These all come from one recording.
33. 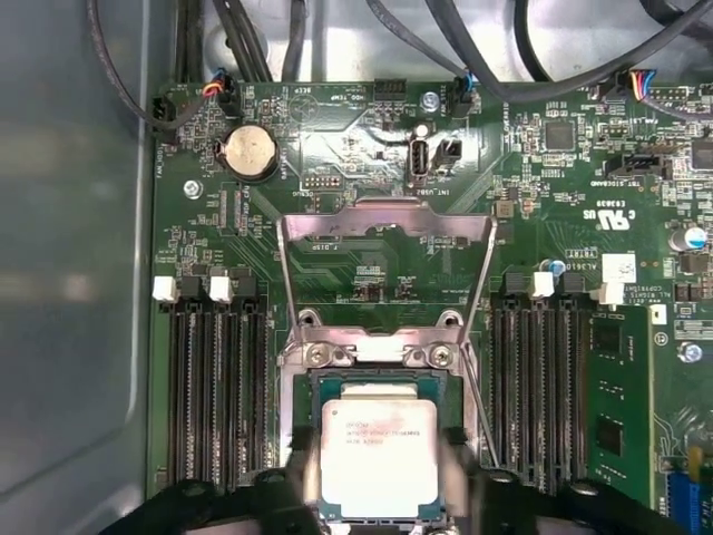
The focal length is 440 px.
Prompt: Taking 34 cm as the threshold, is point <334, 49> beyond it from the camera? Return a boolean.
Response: false

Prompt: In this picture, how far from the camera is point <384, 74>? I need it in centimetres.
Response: ~19.1 cm

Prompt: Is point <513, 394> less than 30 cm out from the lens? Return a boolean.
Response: true

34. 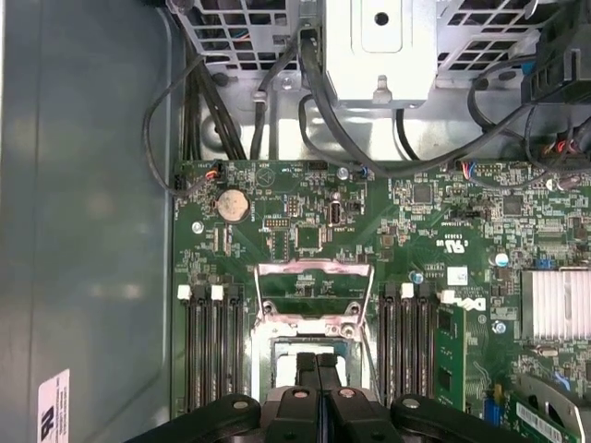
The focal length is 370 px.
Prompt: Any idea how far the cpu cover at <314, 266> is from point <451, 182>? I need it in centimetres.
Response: ~10.4 cm

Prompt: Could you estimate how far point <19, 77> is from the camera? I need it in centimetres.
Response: ~10.4 cm

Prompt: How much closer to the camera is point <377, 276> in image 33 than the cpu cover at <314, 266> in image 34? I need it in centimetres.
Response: 6.0 cm

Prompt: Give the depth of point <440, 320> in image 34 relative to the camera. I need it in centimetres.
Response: ~22.2 cm

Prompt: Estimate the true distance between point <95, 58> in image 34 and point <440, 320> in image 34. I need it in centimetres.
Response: ~22.5 cm

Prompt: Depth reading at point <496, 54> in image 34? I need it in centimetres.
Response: ~22.4 cm

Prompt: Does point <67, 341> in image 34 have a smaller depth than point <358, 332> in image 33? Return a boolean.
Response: true

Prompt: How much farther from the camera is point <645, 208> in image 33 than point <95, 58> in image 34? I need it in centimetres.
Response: 2.4 cm

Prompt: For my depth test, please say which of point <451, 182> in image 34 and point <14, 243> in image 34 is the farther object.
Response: point <451, 182> in image 34

